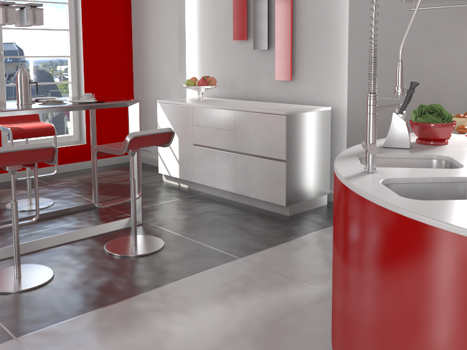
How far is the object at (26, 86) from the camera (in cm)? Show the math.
Edges: (21, 65), (25, 107)
Actual size: about 31.6 cm
Size in pixels = sqrt((25 - 21)^2 + (107 - 65)^2) = 42 px
Focal length: about 540 px
Depth = focal length * actual size / size in pixels = 540 * 31.6 / 42 = 406.3 cm
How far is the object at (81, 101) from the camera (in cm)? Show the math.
Edges: (68, 101), (97, 101)
Actual size: about 21.3 cm
Size in pixels = 97 - 68 = 29 px
Depth = focal length * actual size / size in pixels = 540 * 21.3 / 29 = 396.6 cm
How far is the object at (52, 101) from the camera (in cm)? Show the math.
Edges: (36, 101), (64, 100)
Actual size: about 21.4 cm
Size in pixels = sqrt((64 - 36)^2 + (101 - 100)^2) = 28 px
Depth = focal length * actual size / size in pixels = 540 * 21.4 / 28 = 412.7 cm
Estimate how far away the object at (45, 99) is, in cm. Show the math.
Edges: (33, 100), (58, 98)
Actual size: about 20.6 cm
Size in pixels = sqrt((58 - 33)^2 + (100 - 98)^2) = 25 px
Depth = focal length * actual size / size in pixels = 540 * 20.6 / 25 = 445.0 cm
